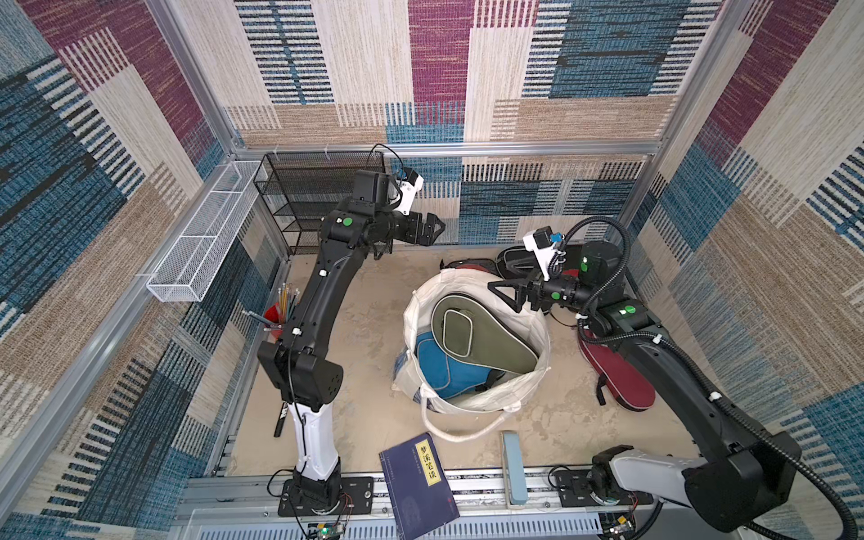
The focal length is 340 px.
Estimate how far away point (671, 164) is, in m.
0.96
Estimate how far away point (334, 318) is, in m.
0.54
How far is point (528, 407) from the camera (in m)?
0.87
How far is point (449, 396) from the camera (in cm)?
86.7
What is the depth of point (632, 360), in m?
0.52
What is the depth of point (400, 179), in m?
0.68
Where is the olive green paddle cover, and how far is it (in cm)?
(467, 332), 83.2 cm
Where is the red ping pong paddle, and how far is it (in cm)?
(465, 266), 115.2 cm
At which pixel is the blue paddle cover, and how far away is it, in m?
(450, 377), 0.879 m
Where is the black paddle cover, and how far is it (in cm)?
(515, 262), 72.2 cm
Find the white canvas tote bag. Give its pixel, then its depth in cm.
(501, 301), 65.5 cm
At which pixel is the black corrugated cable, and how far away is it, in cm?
(660, 341), 49.8 cm
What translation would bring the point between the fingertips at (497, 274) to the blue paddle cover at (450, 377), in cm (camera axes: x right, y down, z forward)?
-9.0, 26.3, 17.6
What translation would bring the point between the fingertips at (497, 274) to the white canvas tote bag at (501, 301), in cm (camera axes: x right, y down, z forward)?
-0.1, 5.4, -4.9
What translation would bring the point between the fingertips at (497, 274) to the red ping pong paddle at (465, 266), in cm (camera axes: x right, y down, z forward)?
-2.6, -3.4, 44.8
